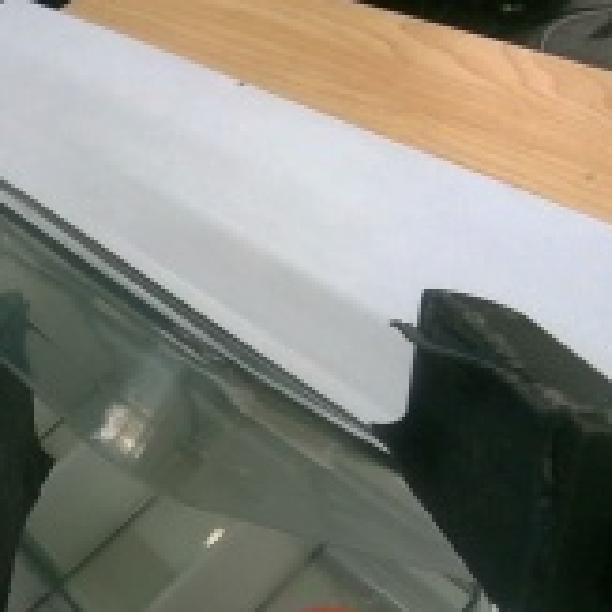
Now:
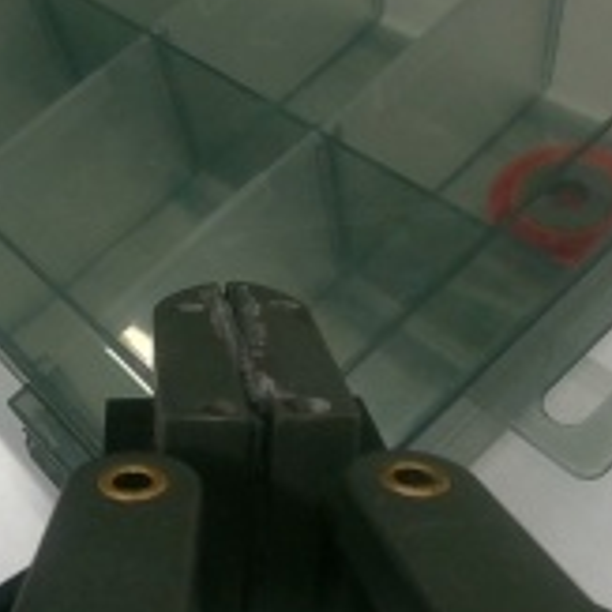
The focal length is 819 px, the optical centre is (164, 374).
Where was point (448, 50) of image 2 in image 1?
[219, 559]
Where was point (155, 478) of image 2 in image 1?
on the gripper
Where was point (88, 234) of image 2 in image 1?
out of view
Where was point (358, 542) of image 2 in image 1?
on the gripper
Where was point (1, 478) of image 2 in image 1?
out of view
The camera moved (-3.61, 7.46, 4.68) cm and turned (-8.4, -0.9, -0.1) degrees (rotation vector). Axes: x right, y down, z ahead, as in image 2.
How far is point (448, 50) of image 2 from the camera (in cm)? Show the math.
Same point in image 1: (219, 559)
Lens distortion: small
With the camera's turn undone = (219, 559) rotated by (8.4, 0.9, 0.1) degrees = (230, 436)
Parallax in y = 436 - 50 = 386 px
Pixels from centre = 436 - 374 = 62 px
Depth = (focal length * move down - pixels from centre * move ahead) / parallax = (819 * 7.46 - 62 * 4.68) / 386 = (6109.74 - 290.16) / 386 = 5819.58 / 386 = 15.1 cm
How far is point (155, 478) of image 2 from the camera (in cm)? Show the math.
Same point in image 1: it moves with the camera, so can't triangulate
Depth by eye ≈ 7.2 cm
